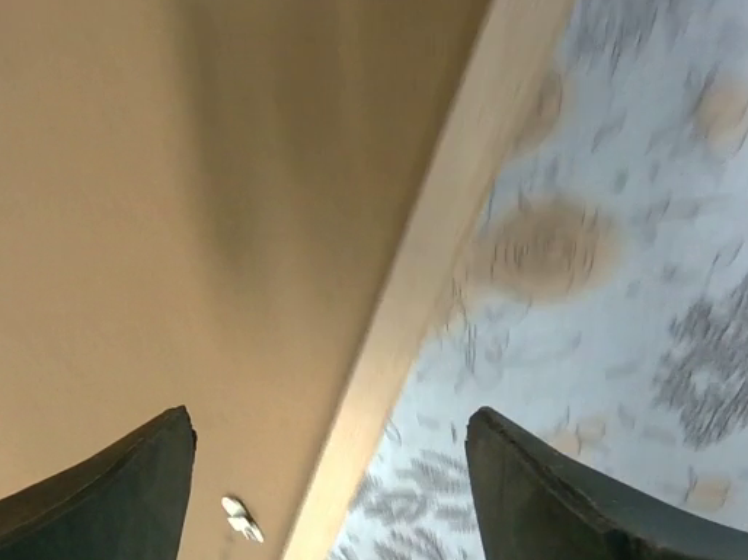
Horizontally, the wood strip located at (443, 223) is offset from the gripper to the right.
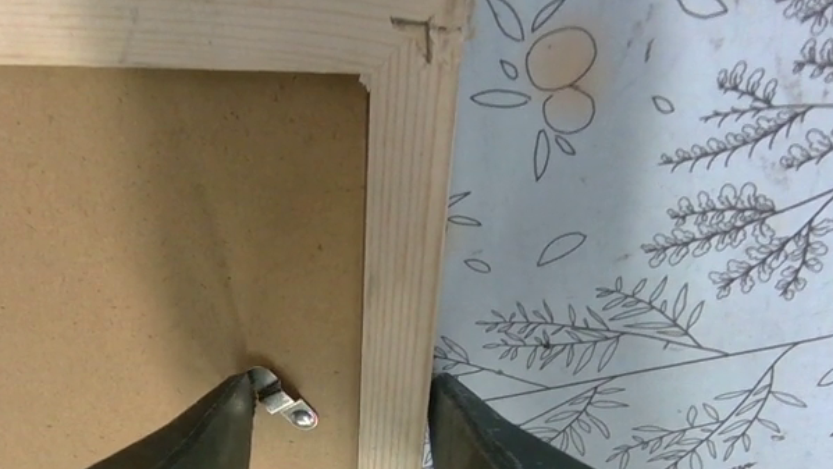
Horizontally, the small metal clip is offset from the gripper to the left.
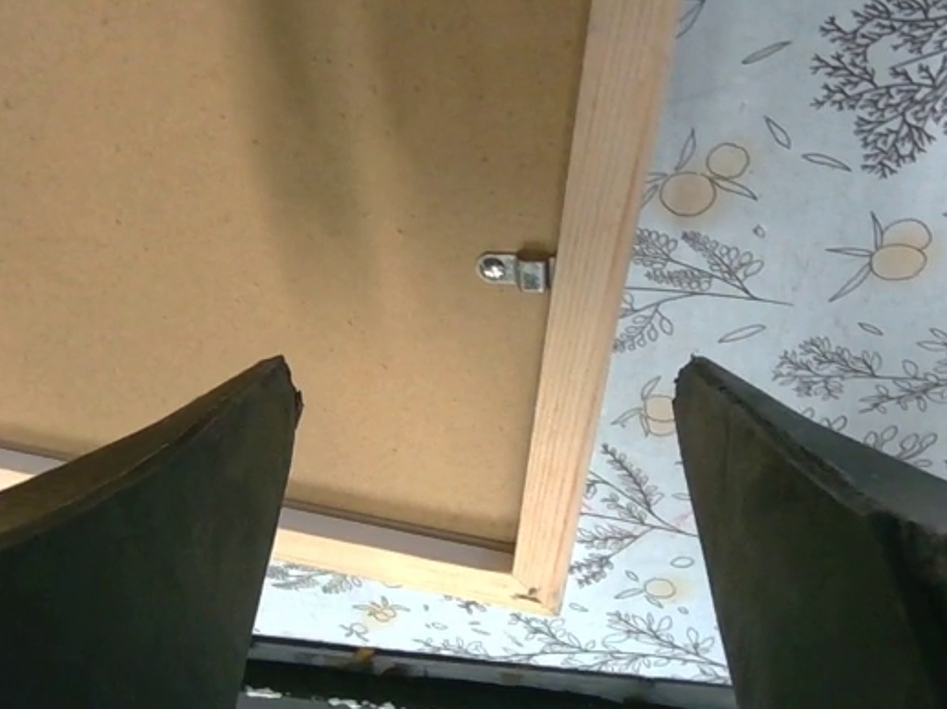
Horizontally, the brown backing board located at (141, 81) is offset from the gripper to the left.
